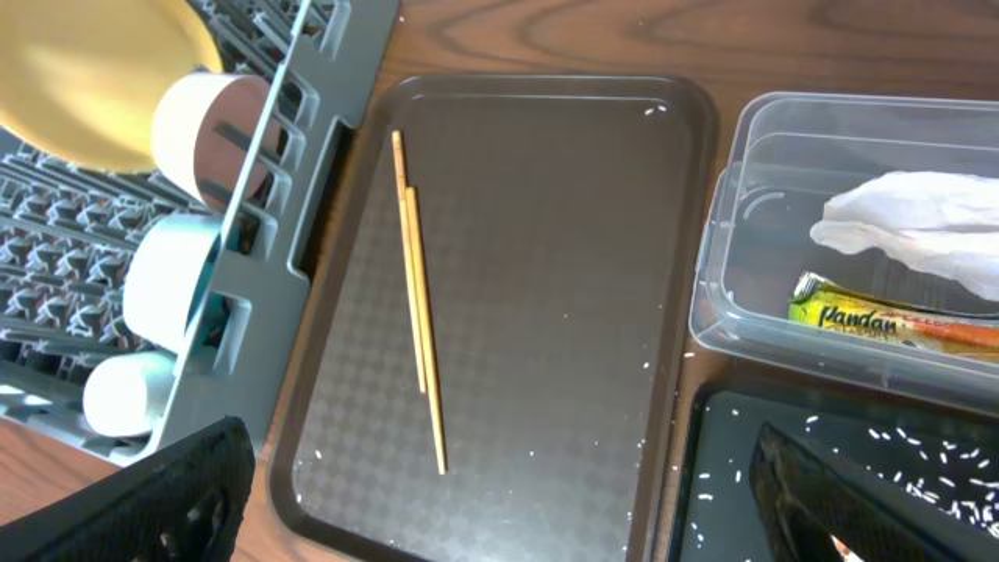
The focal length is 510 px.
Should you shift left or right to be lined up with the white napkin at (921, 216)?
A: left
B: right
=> B
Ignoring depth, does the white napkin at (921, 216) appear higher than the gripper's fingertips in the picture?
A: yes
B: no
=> A
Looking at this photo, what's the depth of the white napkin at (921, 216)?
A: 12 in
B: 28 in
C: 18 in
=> A
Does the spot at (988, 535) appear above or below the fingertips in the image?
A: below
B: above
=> A
